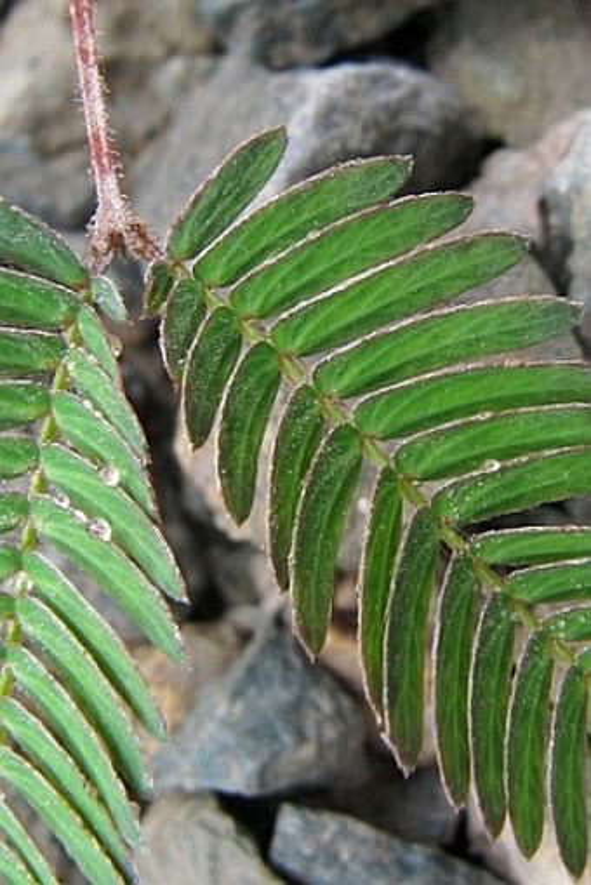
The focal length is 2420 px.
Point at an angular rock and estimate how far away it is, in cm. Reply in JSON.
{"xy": [312, 127], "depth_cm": 11.4}
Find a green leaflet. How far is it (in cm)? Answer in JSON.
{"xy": [442, 341], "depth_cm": 9.1}
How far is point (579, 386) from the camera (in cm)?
9.0
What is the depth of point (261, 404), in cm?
9.3
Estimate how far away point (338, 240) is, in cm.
9.3
